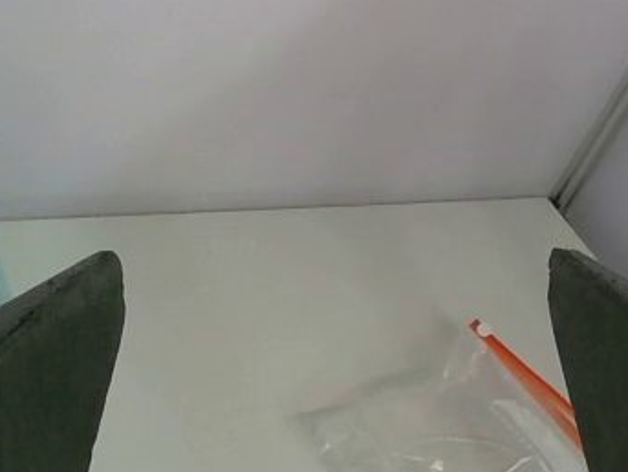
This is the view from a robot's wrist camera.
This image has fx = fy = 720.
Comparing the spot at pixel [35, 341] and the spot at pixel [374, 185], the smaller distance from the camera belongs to the spot at pixel [35, 341].
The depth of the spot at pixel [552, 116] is 1030 millimeters.
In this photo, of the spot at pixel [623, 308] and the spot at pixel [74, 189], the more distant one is the spot at pixel [74, 189].
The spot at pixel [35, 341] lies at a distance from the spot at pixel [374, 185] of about 911 millimeters.
